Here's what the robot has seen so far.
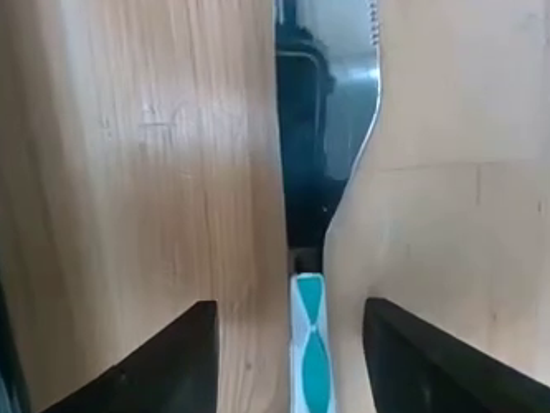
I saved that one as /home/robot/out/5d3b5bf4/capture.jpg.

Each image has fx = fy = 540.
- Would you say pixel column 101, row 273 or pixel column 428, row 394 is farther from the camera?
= pixel column 101, row 273
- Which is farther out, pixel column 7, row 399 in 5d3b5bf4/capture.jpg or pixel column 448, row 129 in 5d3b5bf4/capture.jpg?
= pixel column 7, row 399 in 5d3b5bf4/capture.jpg
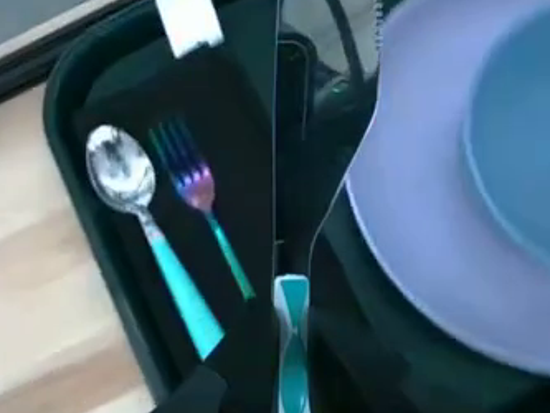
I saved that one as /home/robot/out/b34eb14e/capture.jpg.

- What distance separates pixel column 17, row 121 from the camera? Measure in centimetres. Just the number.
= 38.6
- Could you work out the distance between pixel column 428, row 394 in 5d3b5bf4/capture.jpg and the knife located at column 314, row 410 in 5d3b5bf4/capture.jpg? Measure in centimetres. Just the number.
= 5.0
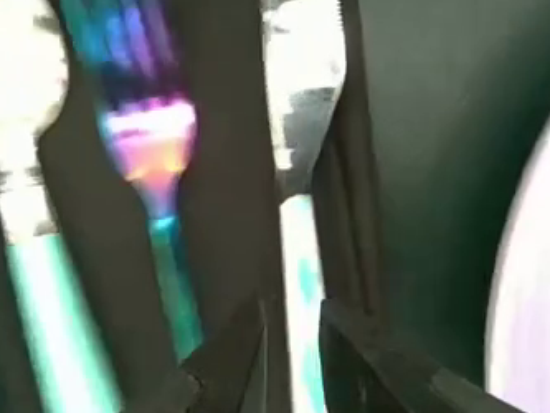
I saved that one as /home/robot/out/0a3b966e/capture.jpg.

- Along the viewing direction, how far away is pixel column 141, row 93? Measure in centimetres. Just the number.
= 14.5
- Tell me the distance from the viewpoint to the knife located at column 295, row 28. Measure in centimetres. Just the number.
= 14.3
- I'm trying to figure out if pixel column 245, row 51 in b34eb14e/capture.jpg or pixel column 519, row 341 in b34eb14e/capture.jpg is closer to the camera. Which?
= pixel column 519, row 341 in b34eb14e/capture.jpg
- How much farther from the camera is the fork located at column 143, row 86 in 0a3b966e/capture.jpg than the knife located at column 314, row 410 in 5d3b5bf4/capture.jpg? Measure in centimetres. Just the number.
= 2.3
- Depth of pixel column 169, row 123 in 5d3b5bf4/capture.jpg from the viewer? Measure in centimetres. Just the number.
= 11.4
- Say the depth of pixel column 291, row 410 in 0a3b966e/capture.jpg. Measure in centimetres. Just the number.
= 15.5
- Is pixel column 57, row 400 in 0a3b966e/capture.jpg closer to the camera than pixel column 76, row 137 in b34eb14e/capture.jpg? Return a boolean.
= True
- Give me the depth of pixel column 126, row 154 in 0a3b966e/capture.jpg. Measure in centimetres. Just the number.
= 14.6
